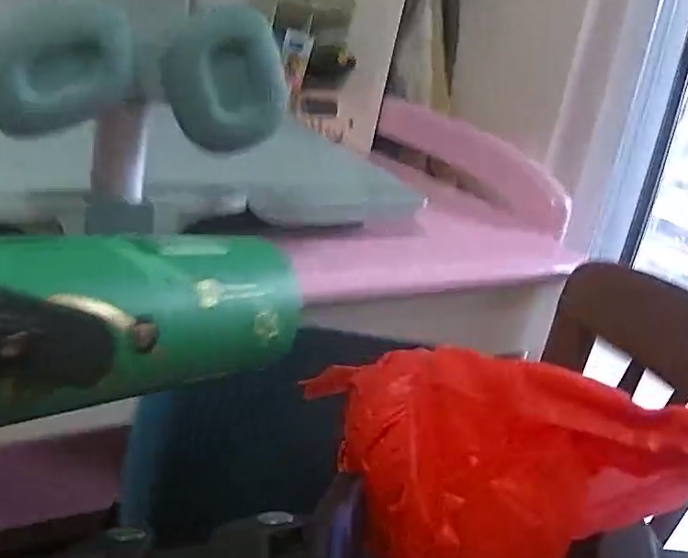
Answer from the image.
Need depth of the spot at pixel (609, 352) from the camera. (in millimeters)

That's 564 millimeters.

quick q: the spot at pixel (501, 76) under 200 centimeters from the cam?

yes

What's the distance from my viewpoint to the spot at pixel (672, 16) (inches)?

Estimated at 29.3 inches.

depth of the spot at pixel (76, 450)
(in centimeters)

The spot at pixel (76, 450) sits about 94.5 centimeters away.

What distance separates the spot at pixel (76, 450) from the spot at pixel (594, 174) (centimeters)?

Looks like 81.9 centimeters.

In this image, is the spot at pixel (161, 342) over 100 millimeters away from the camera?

yes

